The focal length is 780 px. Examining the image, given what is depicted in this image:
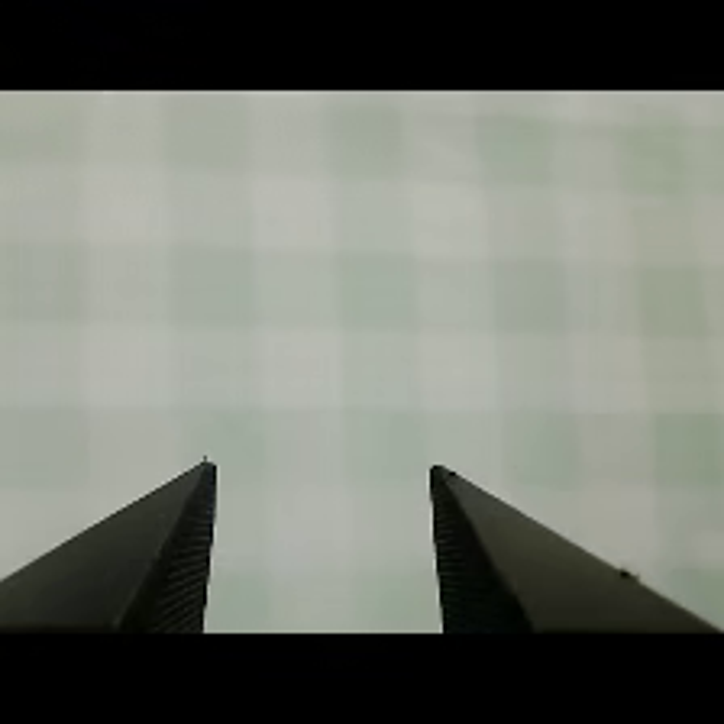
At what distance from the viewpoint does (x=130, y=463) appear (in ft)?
1.136

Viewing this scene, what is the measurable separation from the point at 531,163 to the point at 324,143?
4.13 inches

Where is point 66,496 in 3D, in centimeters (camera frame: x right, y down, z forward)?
(-11.9, 5.3, 34.1)

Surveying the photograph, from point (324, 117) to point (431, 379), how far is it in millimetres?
137

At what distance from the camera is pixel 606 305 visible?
1.273 feet

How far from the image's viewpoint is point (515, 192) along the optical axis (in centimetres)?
38.8

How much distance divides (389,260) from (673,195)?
0.510ft

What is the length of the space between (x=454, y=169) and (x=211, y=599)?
0.770 ft

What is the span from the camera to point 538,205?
1.275ft

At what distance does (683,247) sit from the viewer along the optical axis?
39.8 cm

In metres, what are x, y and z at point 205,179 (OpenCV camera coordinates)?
(-0.062, -0.092, 0.365)

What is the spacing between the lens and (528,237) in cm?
38.6

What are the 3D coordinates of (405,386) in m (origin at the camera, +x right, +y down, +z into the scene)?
(0.032, 0.006, 0.369)

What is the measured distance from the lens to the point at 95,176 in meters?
0.358

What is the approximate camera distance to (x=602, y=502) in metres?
0.377

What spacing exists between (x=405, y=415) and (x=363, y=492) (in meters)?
0.041

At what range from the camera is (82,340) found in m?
0.348

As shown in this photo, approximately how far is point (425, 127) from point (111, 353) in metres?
0.187
